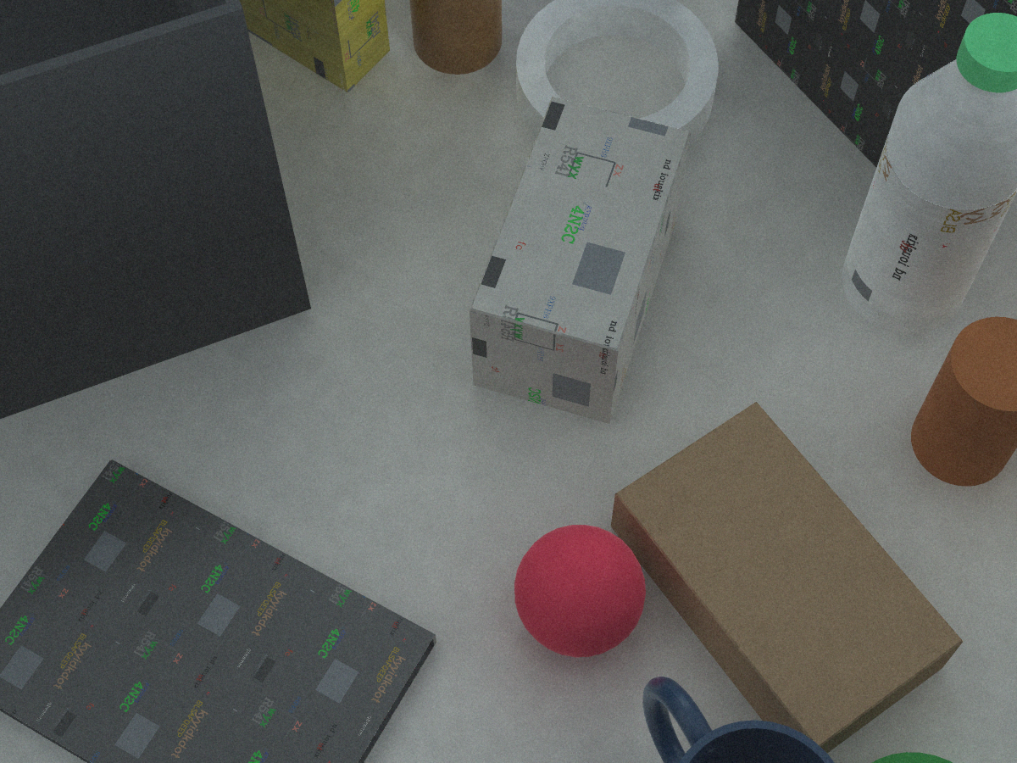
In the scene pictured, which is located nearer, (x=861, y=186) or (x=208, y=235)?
(x=208, y=235)

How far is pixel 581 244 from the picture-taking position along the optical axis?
2.332ft

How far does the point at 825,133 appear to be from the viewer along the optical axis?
82.9 centimetres

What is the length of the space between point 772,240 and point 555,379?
150mm

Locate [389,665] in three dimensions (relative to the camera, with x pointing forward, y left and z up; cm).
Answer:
(68.3, 5.2, -12.3)

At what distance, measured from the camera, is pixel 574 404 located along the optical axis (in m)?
0.744

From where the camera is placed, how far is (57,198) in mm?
635

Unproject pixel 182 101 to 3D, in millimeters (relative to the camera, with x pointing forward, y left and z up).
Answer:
(616, 127, 109)

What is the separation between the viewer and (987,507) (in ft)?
2.393

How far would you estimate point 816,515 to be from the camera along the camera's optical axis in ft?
2.250

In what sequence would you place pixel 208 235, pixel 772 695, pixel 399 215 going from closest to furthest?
pixel 772 695 → pixel 208 235 → pixel 399 215

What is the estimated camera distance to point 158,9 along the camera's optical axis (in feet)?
2.842

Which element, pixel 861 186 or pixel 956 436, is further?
pixel 861 186

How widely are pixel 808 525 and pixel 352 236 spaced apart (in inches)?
10.83

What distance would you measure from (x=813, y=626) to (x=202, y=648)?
10.34 inches

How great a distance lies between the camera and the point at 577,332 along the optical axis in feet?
2.262

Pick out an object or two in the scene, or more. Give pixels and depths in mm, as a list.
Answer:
- ball (580, 591): 653 mm
- box (577, 259): 707 mm

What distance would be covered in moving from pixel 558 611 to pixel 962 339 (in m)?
0.211
